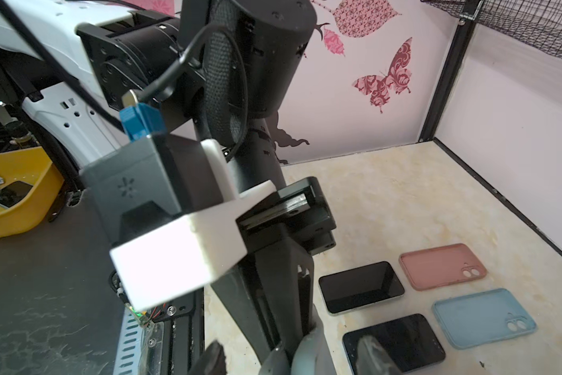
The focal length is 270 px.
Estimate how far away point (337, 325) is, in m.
0.448
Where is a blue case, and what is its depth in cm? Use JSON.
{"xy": [482, 318], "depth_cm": 45.3}
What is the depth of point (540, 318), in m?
0.454
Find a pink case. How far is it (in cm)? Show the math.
Position in the image: (442, 264)
Opposite edges: (439, 247), (447, 285)
Span in the image = √((447 - 439)² + (285 - 247)²) = 39 px
True span ≈ 7.6 cm
Distance = focal length · true span / span in the image = 270 · 7.6 / 39 = 52.6 cm
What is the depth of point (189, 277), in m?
0.078
